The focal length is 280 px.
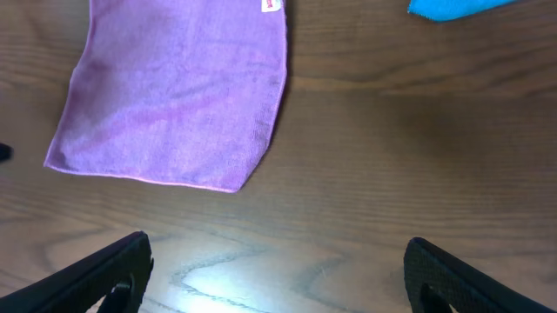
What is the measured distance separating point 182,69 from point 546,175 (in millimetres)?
409

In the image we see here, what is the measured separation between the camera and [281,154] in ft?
1.050

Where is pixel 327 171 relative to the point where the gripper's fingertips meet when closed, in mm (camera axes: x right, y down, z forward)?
(56, -17, 212)

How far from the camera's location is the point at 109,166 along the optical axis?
35.3cm

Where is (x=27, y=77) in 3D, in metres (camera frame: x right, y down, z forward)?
(-0.367, -0.114, 0.413)

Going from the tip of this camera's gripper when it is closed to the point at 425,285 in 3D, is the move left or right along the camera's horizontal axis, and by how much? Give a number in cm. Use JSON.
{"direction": "right", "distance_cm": 4.4}

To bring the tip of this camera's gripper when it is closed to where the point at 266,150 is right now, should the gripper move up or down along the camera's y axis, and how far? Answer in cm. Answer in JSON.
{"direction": "up", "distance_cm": 4.0}

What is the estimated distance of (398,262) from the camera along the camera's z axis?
0.277 meters

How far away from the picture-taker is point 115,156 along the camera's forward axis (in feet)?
1.166

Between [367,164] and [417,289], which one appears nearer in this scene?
[417,289]

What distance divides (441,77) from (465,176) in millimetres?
108

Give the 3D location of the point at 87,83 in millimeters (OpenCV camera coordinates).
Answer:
(-258, -98, 383)

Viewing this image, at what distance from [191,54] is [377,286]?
13.47 inches

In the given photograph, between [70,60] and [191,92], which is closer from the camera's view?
[191,92]

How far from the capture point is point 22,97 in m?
0.407

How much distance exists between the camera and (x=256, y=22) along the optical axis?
352 mm

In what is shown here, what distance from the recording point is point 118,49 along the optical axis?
382 millimetres

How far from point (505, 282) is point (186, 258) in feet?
1.042

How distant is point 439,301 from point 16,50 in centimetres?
59.8

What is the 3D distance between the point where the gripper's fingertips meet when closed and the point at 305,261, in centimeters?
21.5

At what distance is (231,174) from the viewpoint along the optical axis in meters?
0.320

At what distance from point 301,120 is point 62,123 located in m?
0.319

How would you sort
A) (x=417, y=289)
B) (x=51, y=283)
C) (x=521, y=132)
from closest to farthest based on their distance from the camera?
(x=51, y=283)
(x=417, y=289)
(x=521, y=132)

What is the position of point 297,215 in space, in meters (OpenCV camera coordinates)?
(0.023, 0.065, 0.304)

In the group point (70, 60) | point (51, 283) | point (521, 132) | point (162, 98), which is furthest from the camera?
point (70, 60)

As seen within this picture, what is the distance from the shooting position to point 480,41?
304 millimetres
